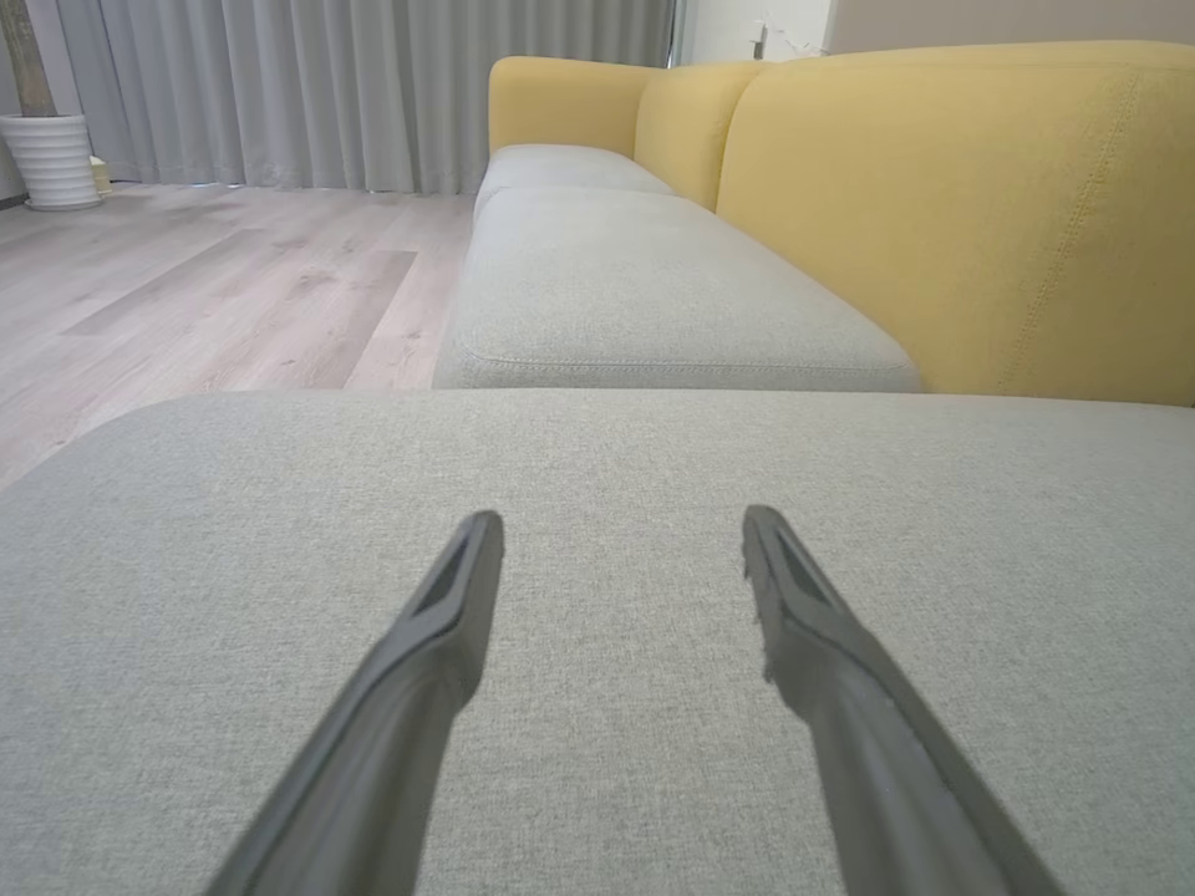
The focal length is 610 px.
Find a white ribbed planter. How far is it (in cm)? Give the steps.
Pixel: (52, 156)
Edge pixels: (18, 171), (90, 145)
Apparent size = √((90 − 18)² + (171 − 145)²) = 77 px
Physical size ≈ 30.1 cm
Depth = focal length × physical size / apparent size = 610 × 30.1 / 77 = 238.5 cm
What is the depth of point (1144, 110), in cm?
53.1
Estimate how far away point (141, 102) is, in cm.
299.4
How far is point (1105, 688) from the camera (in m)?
0.24
